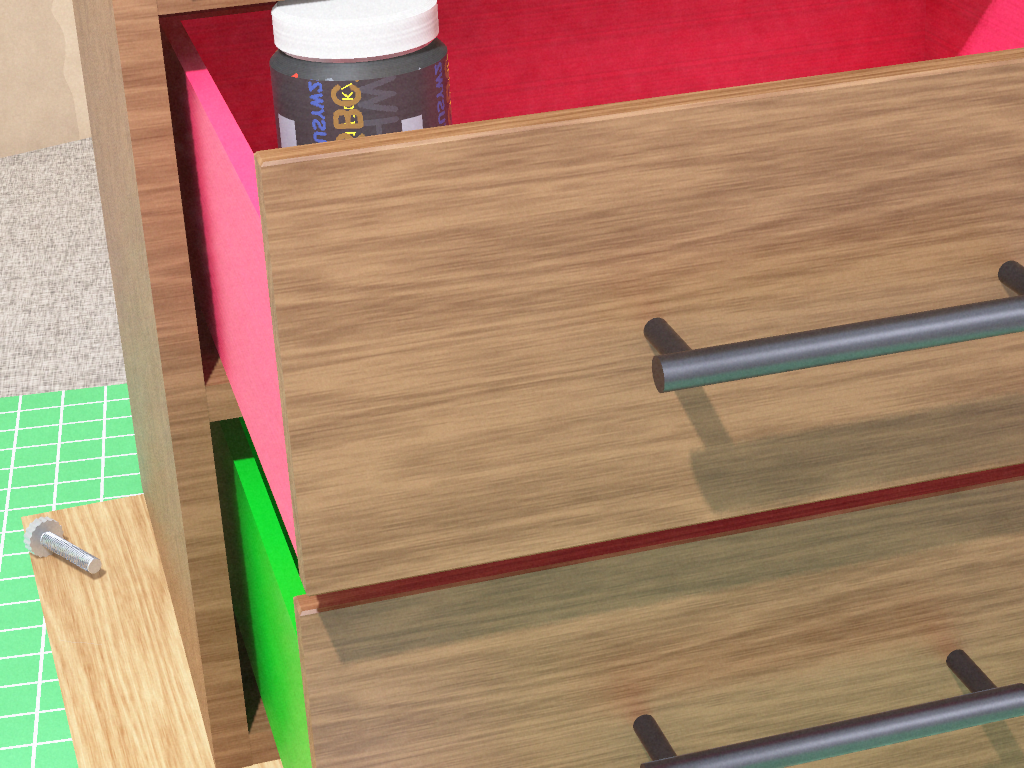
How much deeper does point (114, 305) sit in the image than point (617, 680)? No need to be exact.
2.38 m.

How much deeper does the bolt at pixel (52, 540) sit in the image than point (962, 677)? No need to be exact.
0.27 m.

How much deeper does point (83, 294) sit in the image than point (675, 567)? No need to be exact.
2.44 m.

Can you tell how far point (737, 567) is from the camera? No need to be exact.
0.68 m.

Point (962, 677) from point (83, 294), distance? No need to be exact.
2.55 m.

